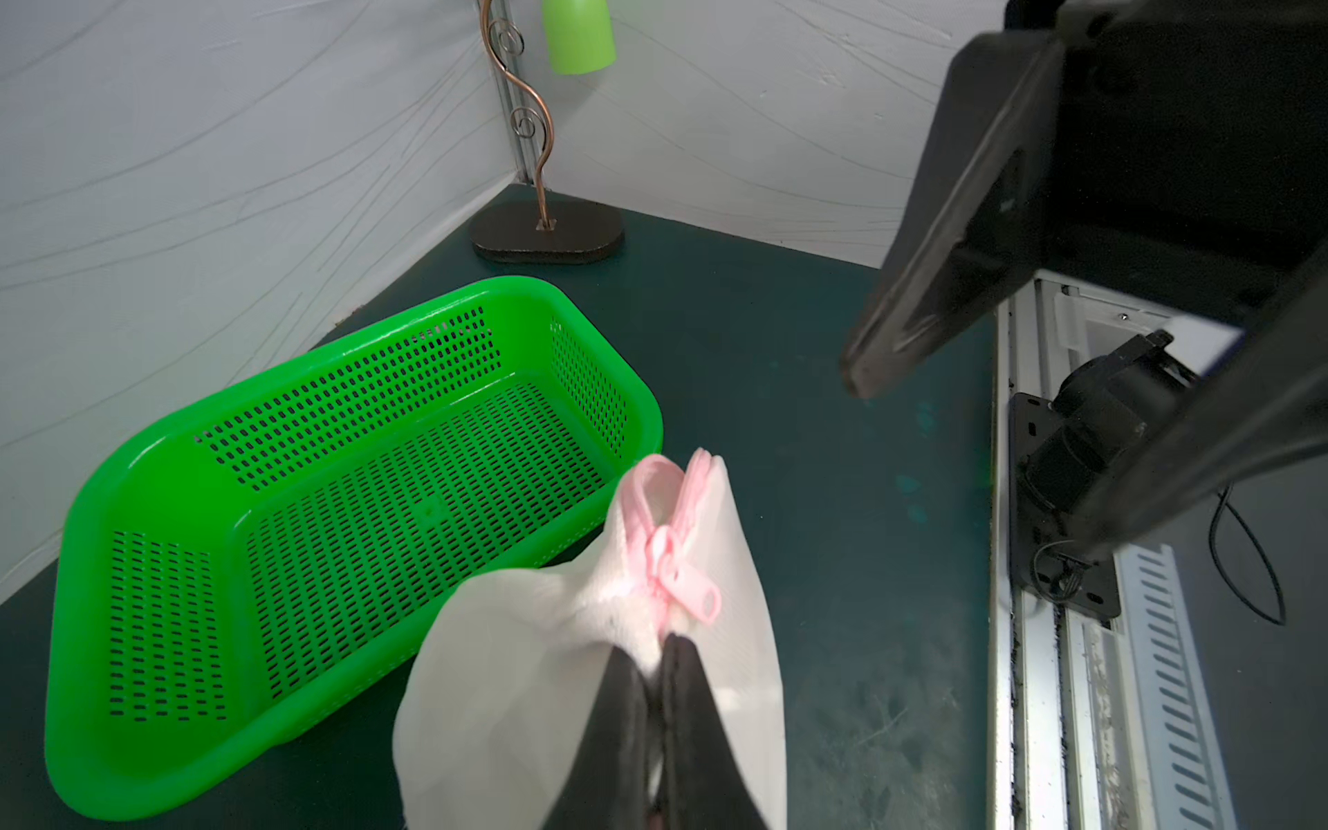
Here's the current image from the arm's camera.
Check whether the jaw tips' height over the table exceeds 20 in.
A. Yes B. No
B
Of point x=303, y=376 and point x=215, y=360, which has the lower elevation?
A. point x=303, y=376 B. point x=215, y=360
B
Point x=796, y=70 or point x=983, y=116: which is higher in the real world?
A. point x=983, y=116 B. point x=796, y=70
A
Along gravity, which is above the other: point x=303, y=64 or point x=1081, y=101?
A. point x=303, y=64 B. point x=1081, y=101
B
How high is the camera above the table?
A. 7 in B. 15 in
B
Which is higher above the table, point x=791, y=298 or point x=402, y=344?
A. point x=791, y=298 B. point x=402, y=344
B
